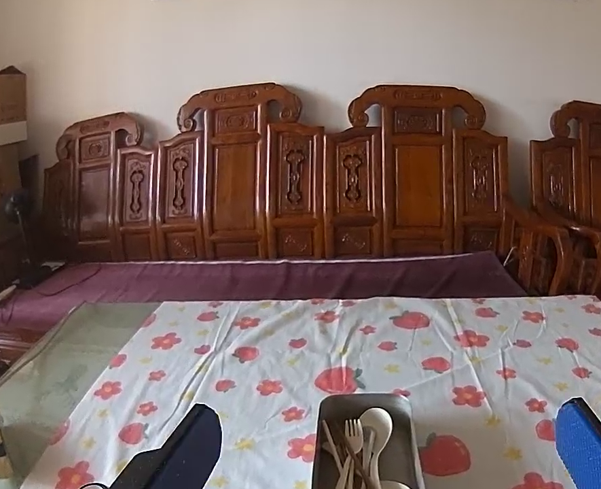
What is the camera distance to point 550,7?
1.279 meters

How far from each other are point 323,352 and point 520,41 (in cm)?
143.1

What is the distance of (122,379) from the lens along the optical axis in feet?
2.297

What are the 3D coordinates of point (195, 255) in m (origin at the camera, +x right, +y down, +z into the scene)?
(-0.429, 0.037, 1.672)

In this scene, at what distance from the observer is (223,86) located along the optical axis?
1.621 m

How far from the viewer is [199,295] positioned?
130.8 centimetres

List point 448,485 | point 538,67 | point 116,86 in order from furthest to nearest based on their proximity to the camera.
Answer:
point 116,86 → point 538,67 → point 448,485

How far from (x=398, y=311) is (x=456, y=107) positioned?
955mm

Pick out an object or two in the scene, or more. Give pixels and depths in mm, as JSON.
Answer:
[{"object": "wrinkled white cloth", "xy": [526, 370], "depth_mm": 612}, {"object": "table", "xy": [51, 390], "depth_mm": 666}, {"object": "round-bowled spoon", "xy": [375, 426], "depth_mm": 511}, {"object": "carved wooden sofa", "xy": [282, 193], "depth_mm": 1594}, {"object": "rectangular grey metal tin", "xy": [368, 470], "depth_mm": 441}]

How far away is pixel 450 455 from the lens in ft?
1.527

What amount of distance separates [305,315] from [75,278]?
45.51 inches

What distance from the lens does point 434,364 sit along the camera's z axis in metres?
0.667

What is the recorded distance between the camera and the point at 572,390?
539 millimetres

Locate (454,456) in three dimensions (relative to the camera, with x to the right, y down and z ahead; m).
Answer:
(0.191, 0.274, 0.462)

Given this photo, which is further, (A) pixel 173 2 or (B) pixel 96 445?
(A) pixel 173 2

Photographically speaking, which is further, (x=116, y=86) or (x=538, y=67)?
(x=116, y=86)

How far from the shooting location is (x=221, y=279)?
55.65 inches

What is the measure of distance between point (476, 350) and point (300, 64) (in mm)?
1286
